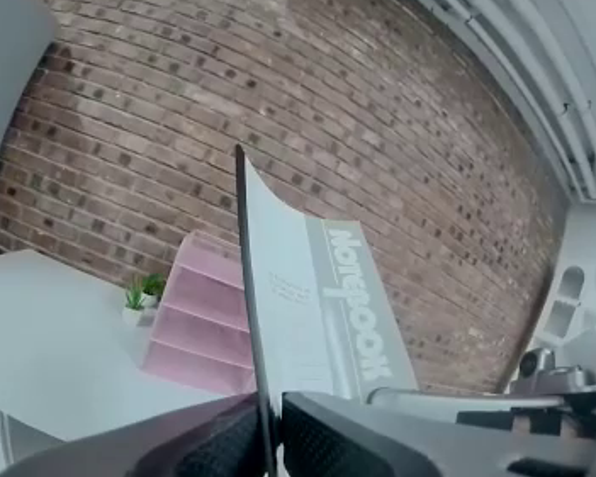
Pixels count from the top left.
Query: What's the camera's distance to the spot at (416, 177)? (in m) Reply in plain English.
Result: 1.070 metres, roughly.
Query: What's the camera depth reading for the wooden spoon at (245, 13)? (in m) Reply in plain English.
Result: No wooden spoon in view, so I can't say.
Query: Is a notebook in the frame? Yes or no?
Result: Yes.
